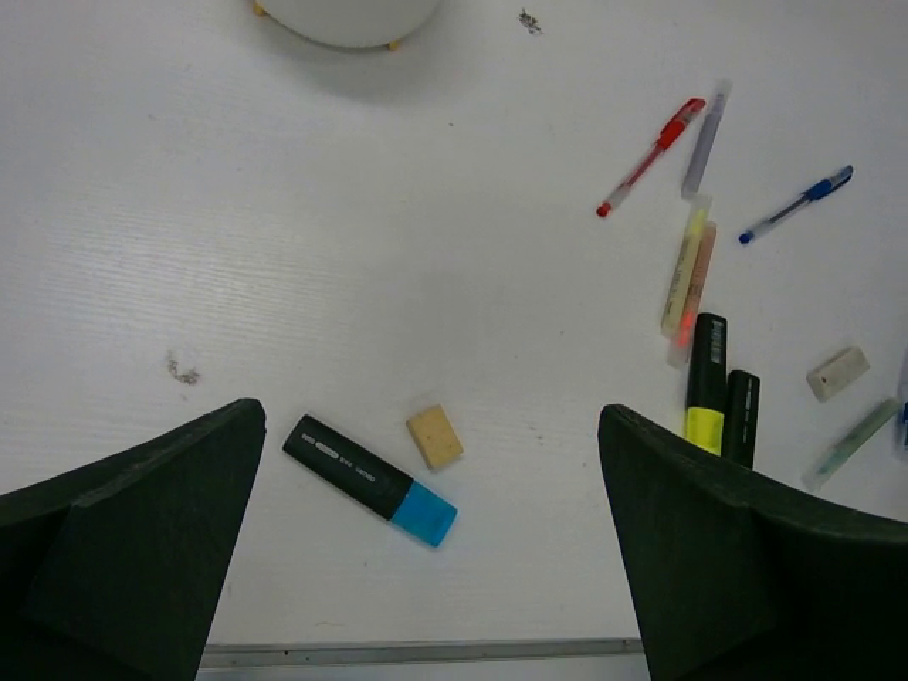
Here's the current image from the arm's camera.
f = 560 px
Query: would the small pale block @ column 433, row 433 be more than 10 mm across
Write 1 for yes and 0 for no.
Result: 1
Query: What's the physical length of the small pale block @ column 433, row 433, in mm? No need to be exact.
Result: 32 mm, roughly.
